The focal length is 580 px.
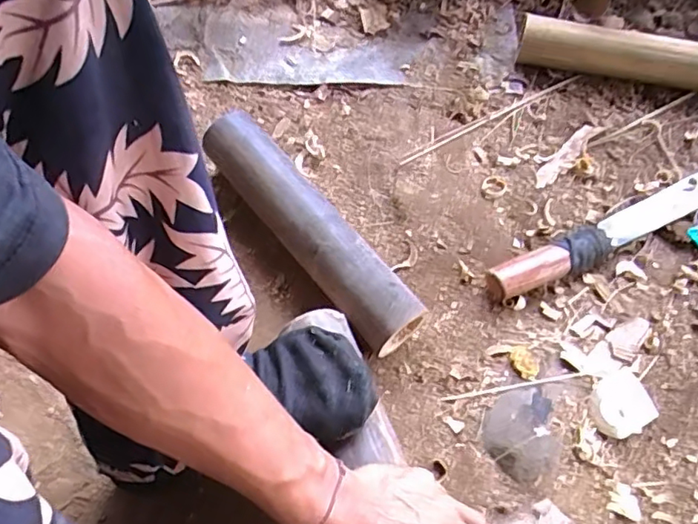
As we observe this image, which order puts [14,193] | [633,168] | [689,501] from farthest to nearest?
[633,168]
[689,501]
[14,193]

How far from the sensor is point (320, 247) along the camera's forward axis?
1.804 ft

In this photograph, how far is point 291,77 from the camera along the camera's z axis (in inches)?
27.99

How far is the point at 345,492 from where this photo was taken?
35.2 centimetres

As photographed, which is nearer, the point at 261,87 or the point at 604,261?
the point at 604,261

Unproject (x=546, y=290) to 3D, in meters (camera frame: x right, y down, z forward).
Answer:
(0.204, 0.029, 0.596)

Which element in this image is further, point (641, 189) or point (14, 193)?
point (641, 189)

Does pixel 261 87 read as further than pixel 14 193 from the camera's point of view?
Yes

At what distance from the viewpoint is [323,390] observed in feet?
1.42

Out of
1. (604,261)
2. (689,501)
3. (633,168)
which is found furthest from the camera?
(633,168)

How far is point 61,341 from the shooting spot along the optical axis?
263 mm

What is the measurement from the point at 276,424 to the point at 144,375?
86 mm

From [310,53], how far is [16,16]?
20.30 inches

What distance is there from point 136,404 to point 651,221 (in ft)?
1.86

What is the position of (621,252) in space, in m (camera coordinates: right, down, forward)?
(0.291, -0.010, 0.617)

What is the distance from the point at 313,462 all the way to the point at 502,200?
40.5 cm

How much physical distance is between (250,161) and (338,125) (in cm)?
15.0

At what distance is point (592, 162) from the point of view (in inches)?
26.49

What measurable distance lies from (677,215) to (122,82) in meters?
0.59

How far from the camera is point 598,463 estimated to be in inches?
20.19

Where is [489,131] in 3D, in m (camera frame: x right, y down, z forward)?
(0.167, -0.155, 0.684)

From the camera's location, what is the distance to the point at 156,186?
0.33 meters

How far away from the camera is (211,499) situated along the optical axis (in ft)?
1.61
